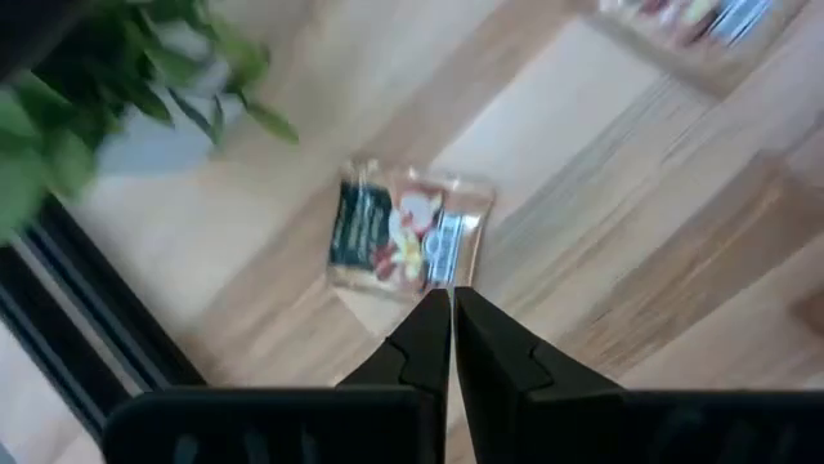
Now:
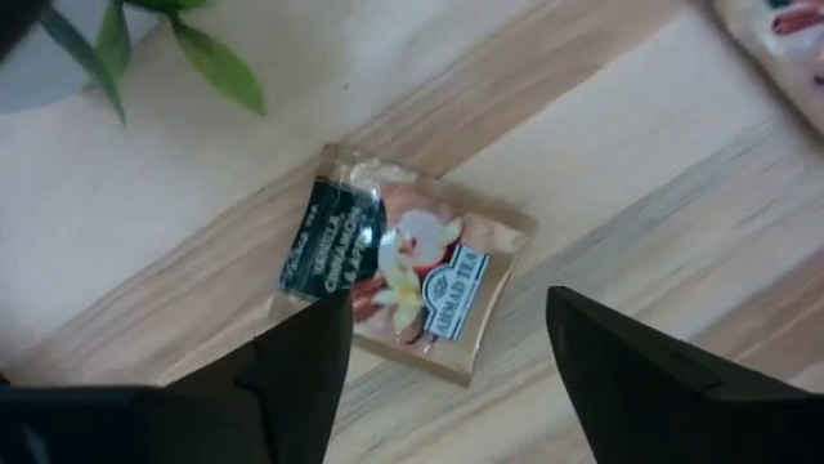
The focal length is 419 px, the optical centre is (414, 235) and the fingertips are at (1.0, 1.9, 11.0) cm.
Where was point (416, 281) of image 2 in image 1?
[416, 243]
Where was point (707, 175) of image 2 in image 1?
[622, 130]
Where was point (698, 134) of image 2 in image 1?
[606, 101]
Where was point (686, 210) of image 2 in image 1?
[612, 160]
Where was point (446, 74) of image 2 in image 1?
[416, 97]
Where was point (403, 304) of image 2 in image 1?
[411, 261]
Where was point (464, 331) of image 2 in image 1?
[456, 276]
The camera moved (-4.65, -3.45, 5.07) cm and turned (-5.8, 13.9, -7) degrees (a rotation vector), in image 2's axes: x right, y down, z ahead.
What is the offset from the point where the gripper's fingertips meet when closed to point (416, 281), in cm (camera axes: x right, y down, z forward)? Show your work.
Same point in image 1: (416, 243)
Lens distortion: small
With the camera's turn undone = (416, 243) rotated by (5.8, -13.9, 7) degrees = (314, 194)
Disparity in x = 314 - 416 = -102 px
Pixels from centre = 314 - 414 = -100 px
Depth = (focal length * move right - pixels from centre * move ahead) / disparity = (419 * (-4.65) - (-100) * 5.07) / (-102) = (-1948.35 - (-507)) / (-102) = -1441.35 / (-102) = 14.1 cm
Right of the camera = (x - centre x) * depth / focal length = (416 - 414) * 14.1 / 419 = 0.1 cm
Down from the camera = (y - centre y) * depth / focal length = (281 - 235) * 14.1 / 419 = 1.5 cm
From the fingertips = (right, down, depth) - fingertips = (0.1, 1.5, 14.1) - (1.0, 1.9, 11.0) = (-0.9, -0.4, 3.1) cm
Between the fingers? no
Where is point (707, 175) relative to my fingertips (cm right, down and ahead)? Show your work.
Same point in image 1: (622, 130)
Lens distortion: small
With the camera's turn undone = (622, 130) rotated by (5.8, -13.9, 7) degrees = (523, 114)
Disparity in x = 523 - 707 = -184 px
Pixels from centre = 523 - 414 = 109 px
Depth = (focal length * move right - pixels from centre * move ahead) / disparity = (419 * (-4.65) - 109 * 5.07) / (-184) = (-1948.35 - 552.63) / (-184) = -2500.98 / (-184) = 13.6 cm
Right of the camera = (x - centre x) * depth / focal length = (707 - 414) * 13.6 / 419 = 9.5 cm
Down from the camera = (y - centre y) * depth / focal length = (175 - 235) * 13.6 / 419 = -1.9 cm
From the fingertips = (right, down, depth) - fingertips = (9.5, -1.9, 13.6) - (1.0, 1.9, 11.0) = (8.5, -3.8, 2.6) cm
Between the fingers? no
